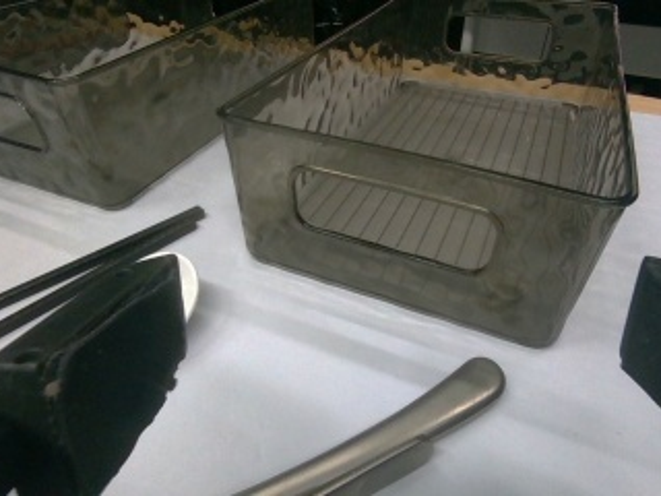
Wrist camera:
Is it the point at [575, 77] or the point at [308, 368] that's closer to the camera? point at [308, 368]
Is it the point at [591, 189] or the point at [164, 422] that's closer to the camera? point at [164, 422]
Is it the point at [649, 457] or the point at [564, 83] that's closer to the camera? point at [649, 457]
